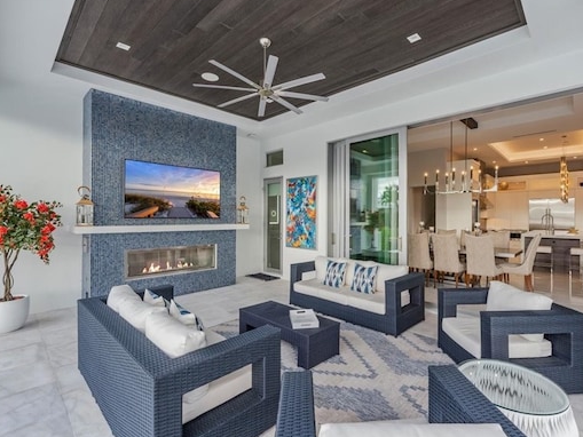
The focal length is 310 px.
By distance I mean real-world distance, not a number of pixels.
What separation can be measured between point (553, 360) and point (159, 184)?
18.2 ft

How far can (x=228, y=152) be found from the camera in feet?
20.7

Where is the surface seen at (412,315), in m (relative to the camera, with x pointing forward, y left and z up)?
(3.59, -1.45, -1.15)

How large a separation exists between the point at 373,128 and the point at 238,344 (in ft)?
13.6

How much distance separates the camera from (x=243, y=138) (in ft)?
23.2

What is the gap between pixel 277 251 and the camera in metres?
7.07

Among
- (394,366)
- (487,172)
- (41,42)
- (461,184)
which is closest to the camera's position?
(394,366)

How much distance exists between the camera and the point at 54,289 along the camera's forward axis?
189 inches

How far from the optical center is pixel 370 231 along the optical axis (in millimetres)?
5280

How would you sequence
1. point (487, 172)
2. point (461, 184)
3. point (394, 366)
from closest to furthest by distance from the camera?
1. point (394, 366)
2. point (461, 184)
3. point (487, 172)

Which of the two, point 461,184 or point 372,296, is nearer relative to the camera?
point 372,296

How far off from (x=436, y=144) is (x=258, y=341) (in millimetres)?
7208

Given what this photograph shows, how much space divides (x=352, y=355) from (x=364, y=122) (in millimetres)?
3675

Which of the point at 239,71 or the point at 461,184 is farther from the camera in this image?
the point at 461,184

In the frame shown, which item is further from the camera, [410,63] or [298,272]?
[298,272]

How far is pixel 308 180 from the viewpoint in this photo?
613cm

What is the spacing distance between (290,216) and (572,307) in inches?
192

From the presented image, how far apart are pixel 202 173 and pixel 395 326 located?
169 inches

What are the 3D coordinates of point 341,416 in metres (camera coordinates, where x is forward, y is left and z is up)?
(2.07, -0.35, -1.34)

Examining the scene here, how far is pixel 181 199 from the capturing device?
5687 millimetres

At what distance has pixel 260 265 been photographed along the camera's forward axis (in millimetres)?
7443

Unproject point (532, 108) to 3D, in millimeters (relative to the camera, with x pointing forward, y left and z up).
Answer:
(5038, -4179, 1920)

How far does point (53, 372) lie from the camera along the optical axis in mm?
2896
